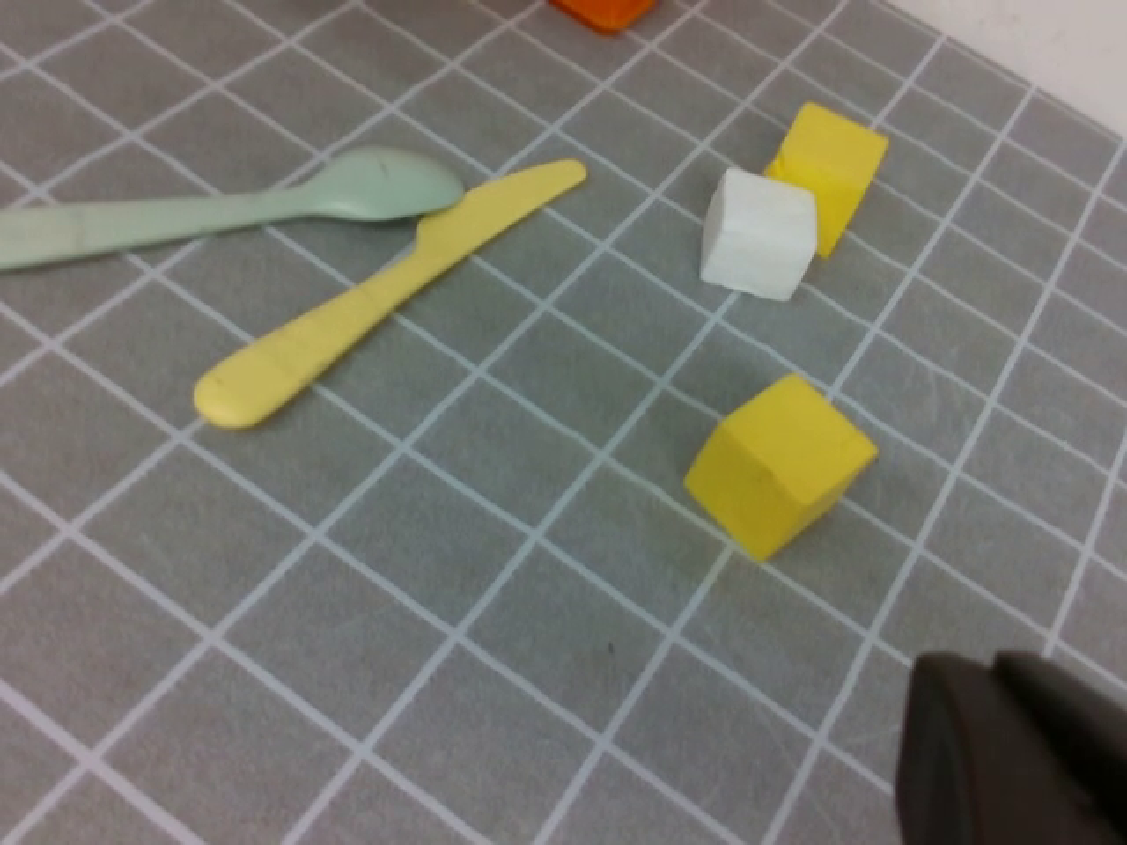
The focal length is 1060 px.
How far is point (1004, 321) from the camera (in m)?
0.42
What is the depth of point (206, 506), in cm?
29.6
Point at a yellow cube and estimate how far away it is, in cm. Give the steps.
Pixel: (780, 467)
Opposite edges: (717, 522), (833, 407)
Apparent size = √((833 - 717)² + (522 - 407)²) = 163 px
Real size ≈ 4.9 cm
Distance = focal length · real size / apparent size = 1060 · 4.9 / 163 = 31.9 cm
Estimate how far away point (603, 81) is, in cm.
44.3
